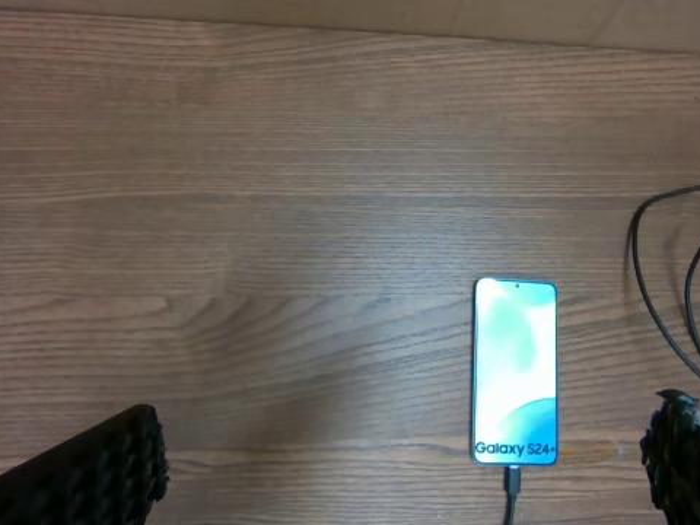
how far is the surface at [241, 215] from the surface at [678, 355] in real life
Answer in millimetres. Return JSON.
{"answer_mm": 409}
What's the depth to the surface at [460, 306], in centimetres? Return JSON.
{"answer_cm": 41.5}
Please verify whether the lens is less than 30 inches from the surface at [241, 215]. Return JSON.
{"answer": true}
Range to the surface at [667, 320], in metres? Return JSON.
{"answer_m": 0.420}
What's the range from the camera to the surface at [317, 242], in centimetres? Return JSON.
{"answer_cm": 42.0}
